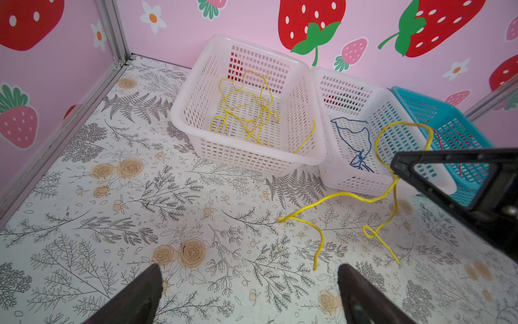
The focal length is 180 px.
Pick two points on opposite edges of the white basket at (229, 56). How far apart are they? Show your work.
Actual size ≈ 26.6 cm
Edge pixels: (181, 87), (321, 126)
Apparent size = √((321 - 181)² + (126 - 87)²) = 145 px
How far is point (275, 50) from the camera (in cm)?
53.1
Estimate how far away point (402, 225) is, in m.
0.409
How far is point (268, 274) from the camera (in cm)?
28.6
